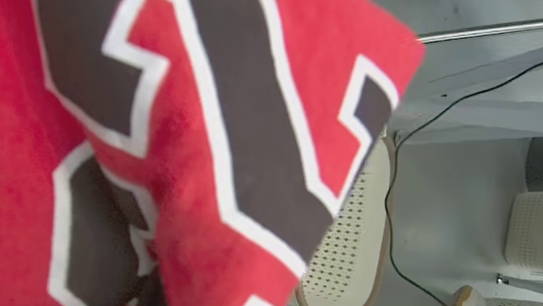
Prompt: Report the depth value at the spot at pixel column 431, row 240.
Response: 1391 millimeters

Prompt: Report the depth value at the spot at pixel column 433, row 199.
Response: 1391 millimeters

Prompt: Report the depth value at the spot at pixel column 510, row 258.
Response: 1756 millimeters

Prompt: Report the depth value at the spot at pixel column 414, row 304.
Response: 1340 millimeters

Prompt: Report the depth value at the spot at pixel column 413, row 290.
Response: 1329 millimeters

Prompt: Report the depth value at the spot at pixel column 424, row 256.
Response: 1369 millimeters

